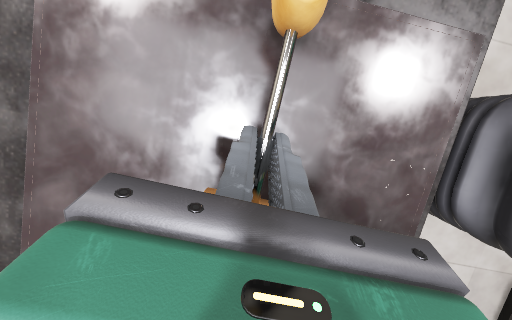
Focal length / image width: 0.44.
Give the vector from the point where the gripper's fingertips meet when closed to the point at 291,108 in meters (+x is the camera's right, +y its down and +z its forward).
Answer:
(0.029, -0.036, 0.039)

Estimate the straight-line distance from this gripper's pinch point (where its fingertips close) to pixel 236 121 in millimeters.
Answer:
52

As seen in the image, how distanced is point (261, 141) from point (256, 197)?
1.60 inches

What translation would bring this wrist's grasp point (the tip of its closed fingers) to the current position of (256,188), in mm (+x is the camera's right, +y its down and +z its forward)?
(-5, 34, -18)

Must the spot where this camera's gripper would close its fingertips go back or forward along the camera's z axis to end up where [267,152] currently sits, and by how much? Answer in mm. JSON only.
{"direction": "back", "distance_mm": 21}

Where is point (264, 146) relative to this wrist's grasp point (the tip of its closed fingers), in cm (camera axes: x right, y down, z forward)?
(0.0, 0.4, -2.3)

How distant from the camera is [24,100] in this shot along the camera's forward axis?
218mm

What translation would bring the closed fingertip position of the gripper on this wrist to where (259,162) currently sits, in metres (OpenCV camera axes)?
(-0.003, 0.015, -0.021)

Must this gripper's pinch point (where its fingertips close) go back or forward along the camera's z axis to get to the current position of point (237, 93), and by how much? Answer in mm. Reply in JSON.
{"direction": "forward", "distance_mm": 34}

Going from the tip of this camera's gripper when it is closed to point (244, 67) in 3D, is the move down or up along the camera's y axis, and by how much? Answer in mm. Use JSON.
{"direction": "up", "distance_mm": 72}

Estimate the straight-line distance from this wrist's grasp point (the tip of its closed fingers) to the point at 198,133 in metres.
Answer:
0.073

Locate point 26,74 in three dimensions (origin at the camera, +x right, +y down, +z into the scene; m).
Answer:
(-0.211, -0.079, 0.214)

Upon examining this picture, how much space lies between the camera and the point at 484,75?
1183 mm

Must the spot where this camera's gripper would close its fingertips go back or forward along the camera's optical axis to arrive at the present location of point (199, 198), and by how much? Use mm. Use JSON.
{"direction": "back", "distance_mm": 113}

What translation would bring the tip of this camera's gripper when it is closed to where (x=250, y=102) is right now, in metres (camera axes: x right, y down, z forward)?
(-0.011, -0.041, 0.036)

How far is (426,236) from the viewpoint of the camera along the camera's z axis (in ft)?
4.363

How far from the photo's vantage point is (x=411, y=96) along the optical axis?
0.228 m

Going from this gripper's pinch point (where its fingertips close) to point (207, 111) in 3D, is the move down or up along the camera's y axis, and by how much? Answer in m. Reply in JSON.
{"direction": "up", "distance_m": 0.033}
